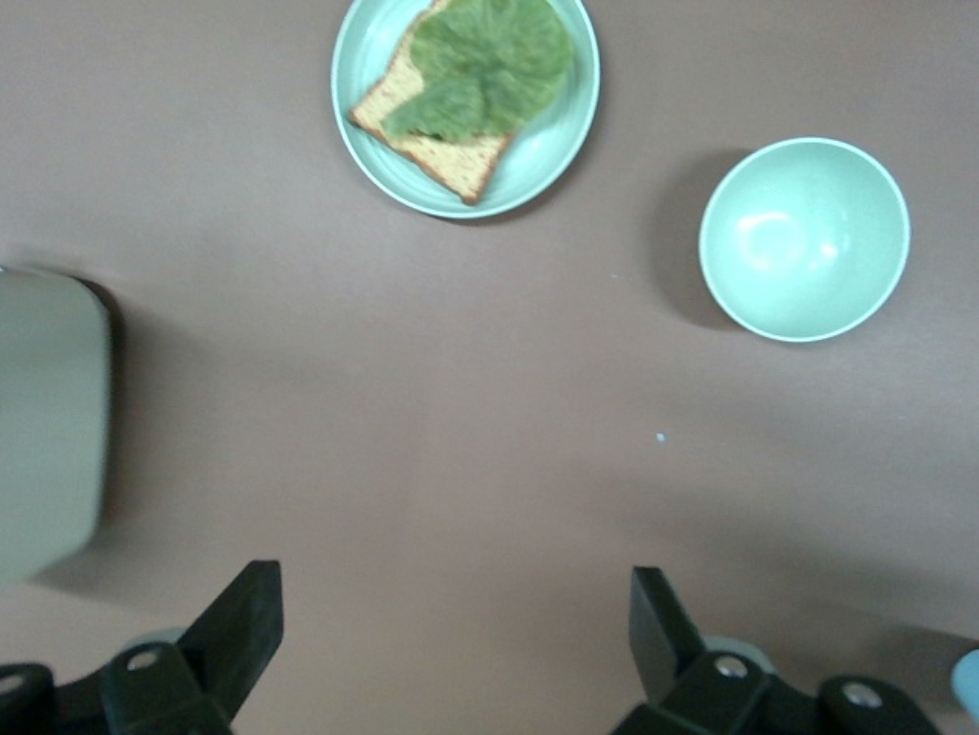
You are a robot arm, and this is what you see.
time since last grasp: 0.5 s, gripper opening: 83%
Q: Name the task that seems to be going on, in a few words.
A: Making a sandwich
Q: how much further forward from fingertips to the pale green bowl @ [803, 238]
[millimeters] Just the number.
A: 285
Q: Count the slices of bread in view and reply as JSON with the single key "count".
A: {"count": 1}
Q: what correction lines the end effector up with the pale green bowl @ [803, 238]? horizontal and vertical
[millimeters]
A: 239 right, 138 up
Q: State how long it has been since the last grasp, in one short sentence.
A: It has been 0.5 s since the last grasp.
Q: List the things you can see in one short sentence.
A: I can see a plate with bread and a green leaf on it, an empty bowl, a grey-green object with rounded corners, a light blue object at the edge, and two black gripper fingers.
